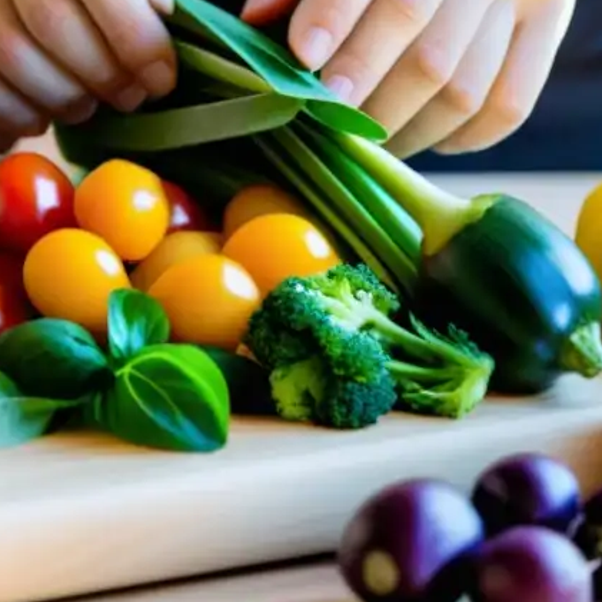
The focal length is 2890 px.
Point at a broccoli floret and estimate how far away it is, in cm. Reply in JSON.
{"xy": [359, 343], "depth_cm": 79.4}
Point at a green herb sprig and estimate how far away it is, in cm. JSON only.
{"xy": [60, 385], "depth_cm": 80.1}
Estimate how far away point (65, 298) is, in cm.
84.7
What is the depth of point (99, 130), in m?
0.953
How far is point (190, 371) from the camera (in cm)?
78.1
